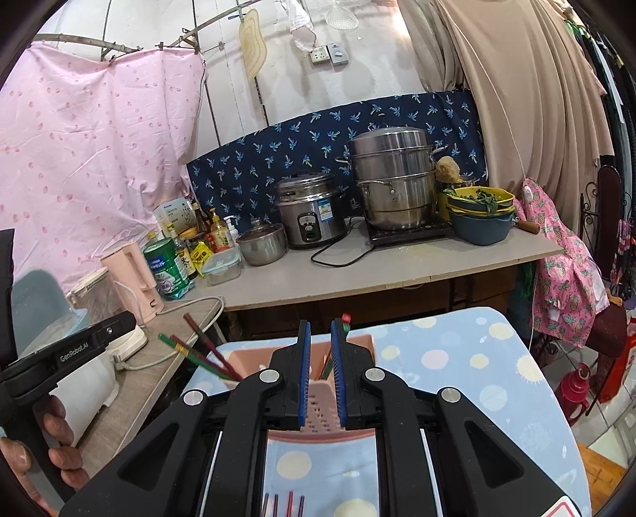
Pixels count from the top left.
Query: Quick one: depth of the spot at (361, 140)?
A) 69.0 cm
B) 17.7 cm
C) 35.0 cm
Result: A
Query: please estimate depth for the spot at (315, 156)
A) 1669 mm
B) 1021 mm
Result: B
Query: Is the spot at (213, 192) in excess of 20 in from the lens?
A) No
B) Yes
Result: B
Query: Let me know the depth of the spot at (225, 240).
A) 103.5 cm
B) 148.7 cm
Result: A
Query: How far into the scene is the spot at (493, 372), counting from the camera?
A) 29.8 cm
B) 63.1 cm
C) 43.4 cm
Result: A
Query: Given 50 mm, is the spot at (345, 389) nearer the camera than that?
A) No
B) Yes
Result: A
